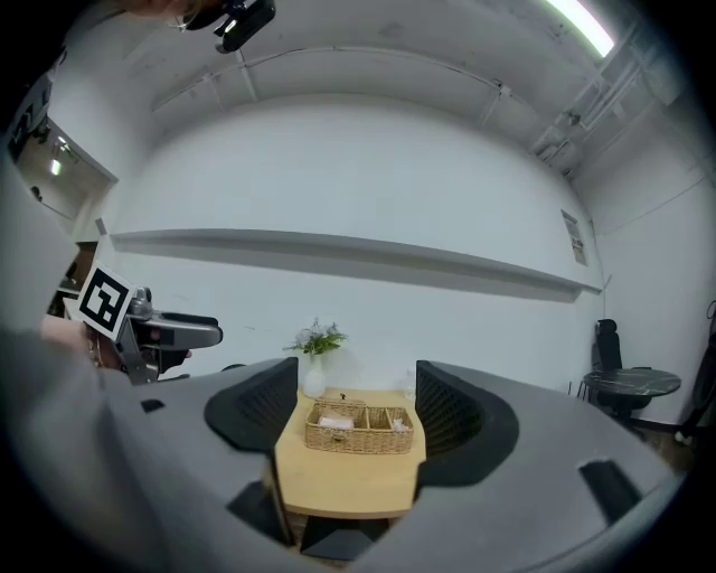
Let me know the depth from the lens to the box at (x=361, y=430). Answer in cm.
36.2 centimetres

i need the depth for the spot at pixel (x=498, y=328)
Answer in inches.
34.8 inches

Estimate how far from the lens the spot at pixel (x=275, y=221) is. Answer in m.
0.776 metres

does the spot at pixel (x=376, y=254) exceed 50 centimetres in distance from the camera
yes

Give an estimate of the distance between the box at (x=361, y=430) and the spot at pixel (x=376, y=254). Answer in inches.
31.6 inches

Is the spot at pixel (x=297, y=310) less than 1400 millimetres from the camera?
yes

